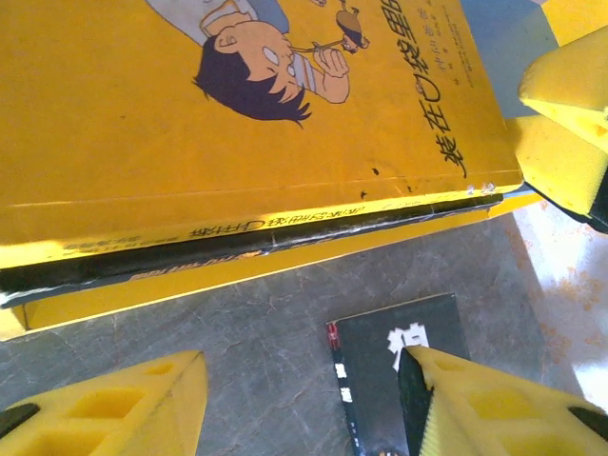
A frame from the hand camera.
I want the one farther from the camera, the spot at [206, 314] or the spot at [297, 26]. the spot at [206, 314]
What's the distance from my viewpoint to the spot at [579, 332], in inches? Round it. 20 inches
What depth would a depth sensor at the camera report for the spot at [185, 44], in inches? Round it. 4 inches
Depth of the spot at [264, 70] from the viewer, in inches? Round it. 4 inches
what depth is the spot at [456, 310] at
Use inches. Round it. 14 inches
Estimate the distance that separates the spot at [456, 310] and the spot at [297, 26]. Use inches. Round it. 13 inches
What's the distance to the spot at [335, 418] from the camera position, in inches? Round it. 11 inches
